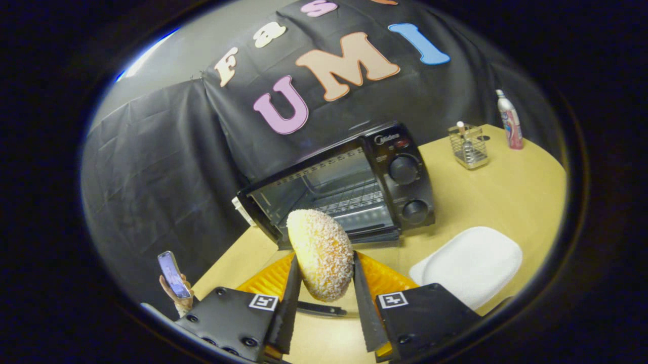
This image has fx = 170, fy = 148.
As far as I can tell, the surface at <275, 143> is 84.6 cm from the camera.
The vector from the surface at <226, 163> to the surface at <373, 218> has a length of 96.2 cm.
The depth gap between the surface at <373, 218> and the farther surface at <190, 203> is 37.4 cm.
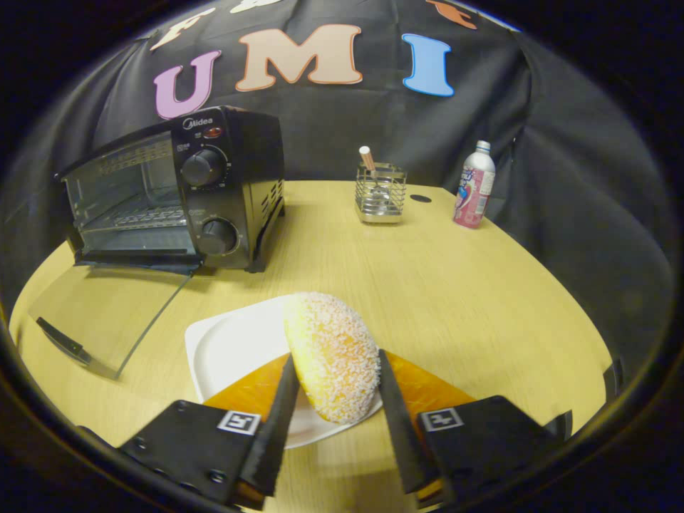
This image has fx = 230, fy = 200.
As far as I can tell, the surface at <291, 144> is 59.5 cm from the camera.
The vector from the surface at <464, 153> to the surface at <176, 235> has a length of 79.0 cm.
The depth gap between the surface at <251, 201> and the farther surface at <176, 235> is 3.9 cm.
